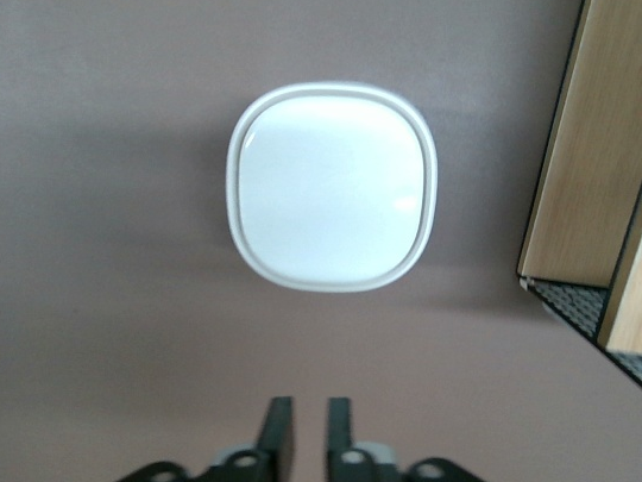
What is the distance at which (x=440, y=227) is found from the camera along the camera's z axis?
16.87 inches

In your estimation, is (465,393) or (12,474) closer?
(465,393)

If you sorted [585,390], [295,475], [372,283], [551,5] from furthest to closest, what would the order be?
[295,475], [585,390], [551,5], [372,283]

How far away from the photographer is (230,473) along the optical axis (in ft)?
0.336

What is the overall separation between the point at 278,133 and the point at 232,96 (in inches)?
5.92

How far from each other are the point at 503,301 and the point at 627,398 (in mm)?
181

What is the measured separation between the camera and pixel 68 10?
39.8 centimetres

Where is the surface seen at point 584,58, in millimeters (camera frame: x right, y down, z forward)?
(216, -150, 367)

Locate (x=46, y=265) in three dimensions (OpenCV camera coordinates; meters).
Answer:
(-0.265, 0.025, 0.454)

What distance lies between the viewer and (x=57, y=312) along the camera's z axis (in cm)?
46.6

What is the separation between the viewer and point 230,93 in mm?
408

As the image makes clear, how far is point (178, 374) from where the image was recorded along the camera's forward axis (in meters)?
0.477

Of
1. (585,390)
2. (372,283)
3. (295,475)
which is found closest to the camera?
(372,283)

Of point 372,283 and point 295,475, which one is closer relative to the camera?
point 372,283

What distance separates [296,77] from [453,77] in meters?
0.136

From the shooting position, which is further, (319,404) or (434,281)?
(319,404)

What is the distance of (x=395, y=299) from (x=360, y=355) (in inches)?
2.73

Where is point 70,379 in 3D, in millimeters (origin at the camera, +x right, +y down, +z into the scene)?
(-260, 144, 484)

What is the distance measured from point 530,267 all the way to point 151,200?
358 mm

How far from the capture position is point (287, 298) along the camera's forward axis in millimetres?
452

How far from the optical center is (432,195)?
11.48 inches

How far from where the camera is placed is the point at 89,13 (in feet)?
1.306

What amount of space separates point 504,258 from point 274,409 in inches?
13.84
